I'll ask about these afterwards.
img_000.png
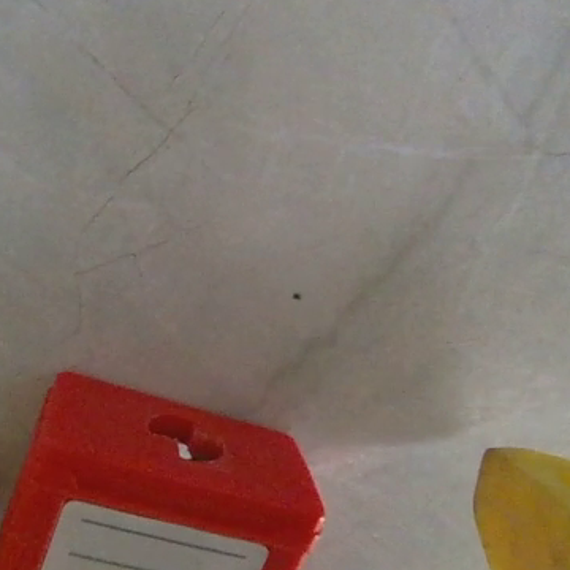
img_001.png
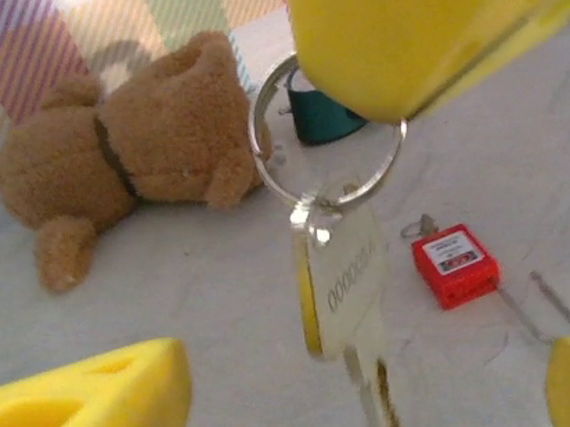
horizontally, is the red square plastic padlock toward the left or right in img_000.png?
left

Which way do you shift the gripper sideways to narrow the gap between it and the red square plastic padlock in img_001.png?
right

